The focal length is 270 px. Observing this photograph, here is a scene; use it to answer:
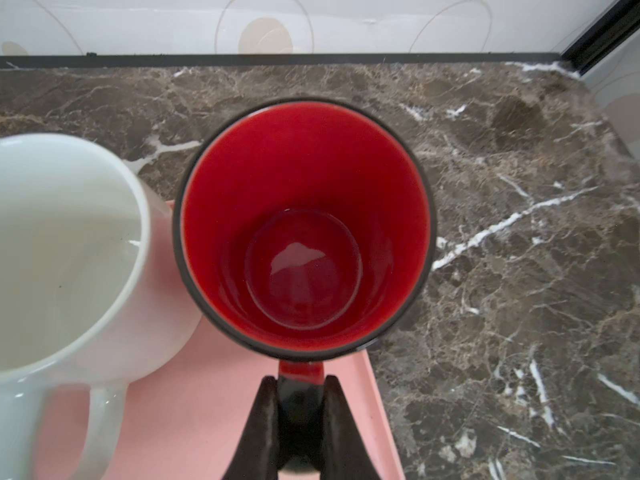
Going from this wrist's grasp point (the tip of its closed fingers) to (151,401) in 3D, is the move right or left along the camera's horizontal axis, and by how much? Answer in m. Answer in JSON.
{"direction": "left", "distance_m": 0.086}

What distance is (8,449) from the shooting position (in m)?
0.073

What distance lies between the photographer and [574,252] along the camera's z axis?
255mm

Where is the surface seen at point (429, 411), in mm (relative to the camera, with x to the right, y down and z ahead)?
(70, 104, 181)

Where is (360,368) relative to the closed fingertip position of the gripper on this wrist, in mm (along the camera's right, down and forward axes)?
(33, 24, 77)

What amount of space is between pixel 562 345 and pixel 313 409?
239 mm

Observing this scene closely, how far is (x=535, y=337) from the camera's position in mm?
218

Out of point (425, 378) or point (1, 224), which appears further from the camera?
point (425, 378)

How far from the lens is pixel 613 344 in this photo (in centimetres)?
23.2

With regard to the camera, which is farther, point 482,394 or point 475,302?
point 475,302

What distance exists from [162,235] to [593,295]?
0.325 metres

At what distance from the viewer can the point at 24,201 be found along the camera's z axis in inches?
4.01

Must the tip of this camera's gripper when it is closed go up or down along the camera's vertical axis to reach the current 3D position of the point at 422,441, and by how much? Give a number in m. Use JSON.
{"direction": "down", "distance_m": 0.067}

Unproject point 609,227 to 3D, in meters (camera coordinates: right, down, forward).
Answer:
(0.269, -0.011, 0.275)

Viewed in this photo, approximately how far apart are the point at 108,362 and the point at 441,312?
0.201 m

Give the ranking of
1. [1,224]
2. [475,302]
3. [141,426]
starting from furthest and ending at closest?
[475,302]
[141,426]
[1,224]

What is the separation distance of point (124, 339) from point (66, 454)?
10.2 cm

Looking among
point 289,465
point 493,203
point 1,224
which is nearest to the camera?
point 289,465

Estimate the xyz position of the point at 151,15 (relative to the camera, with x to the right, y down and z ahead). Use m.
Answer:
(-0.151, -0.187, 0.226)

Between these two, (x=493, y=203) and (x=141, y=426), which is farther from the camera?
(x=493, y=203)

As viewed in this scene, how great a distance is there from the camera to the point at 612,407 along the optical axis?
0.213m

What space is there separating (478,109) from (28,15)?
0.415 m

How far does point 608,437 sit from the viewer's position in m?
0.205

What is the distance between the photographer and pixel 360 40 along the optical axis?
0.301 metres

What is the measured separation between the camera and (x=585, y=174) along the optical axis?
0.294m

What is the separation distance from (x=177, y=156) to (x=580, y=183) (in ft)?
1.233

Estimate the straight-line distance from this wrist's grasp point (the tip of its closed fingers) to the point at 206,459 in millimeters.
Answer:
94
